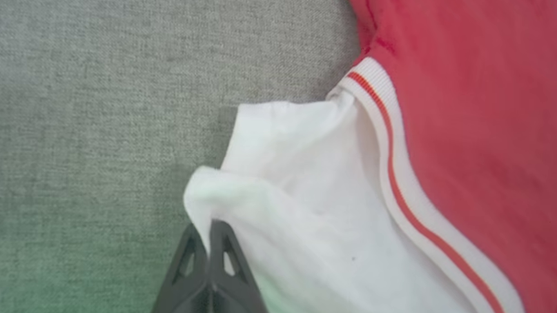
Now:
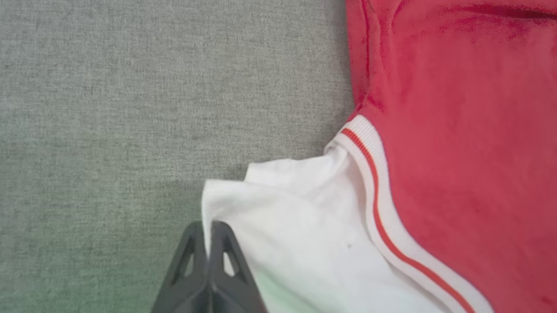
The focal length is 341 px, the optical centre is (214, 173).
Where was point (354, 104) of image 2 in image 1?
[359, 41]
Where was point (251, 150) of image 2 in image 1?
[236, 80]
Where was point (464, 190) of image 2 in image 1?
[468, 147]
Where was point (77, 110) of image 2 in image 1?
[25, 13]
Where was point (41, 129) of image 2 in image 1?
out of view
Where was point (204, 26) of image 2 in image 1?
out of view
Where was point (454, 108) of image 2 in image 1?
[464, 58]
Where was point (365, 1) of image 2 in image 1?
out of view
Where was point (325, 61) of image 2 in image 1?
out of view
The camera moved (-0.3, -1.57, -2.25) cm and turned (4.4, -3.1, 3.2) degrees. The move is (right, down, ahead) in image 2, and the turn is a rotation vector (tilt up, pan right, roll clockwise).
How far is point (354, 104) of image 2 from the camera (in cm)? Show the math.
Same point in image 1: (359, 41)
Lens distortion: small
Corrected for the turn = (359, 41) rotated by (-4.4, 3.1, -3.2) degrees = (370, 59)
Disparity in y = 59 - 104 = -45 px
Pixels from centre = 59 - 173 = -114 px
Depth = (focal length * move down - pixels from centre * move ahead) / disparity = (341 * (-1.57) - (-114) * (-2.25)) / (-45) = (-535.37 - 256.5) / (-45) = -791.87 / (-45) = 17.6 cm
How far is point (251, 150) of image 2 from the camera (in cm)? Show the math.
Same point in image 1: (236, 80)
Lens distortion: small
Corrected for the turn = (236, 80) rotated by (-4.4, 3.1, -3.2) degrees = (250, 106)
Disparity in y = 106 - 150 = -44 px
Pixels from centre = 106 - 173 = -67 px
Depth = (focal length * move down - pixels from centre * move ahead) / disparity = (341 * (-1.57) - (-67) * (-2.25)) / (-44) = (-535.37 - 150.75) / (-44) = -686.12 / (-44) = 15.6 cm
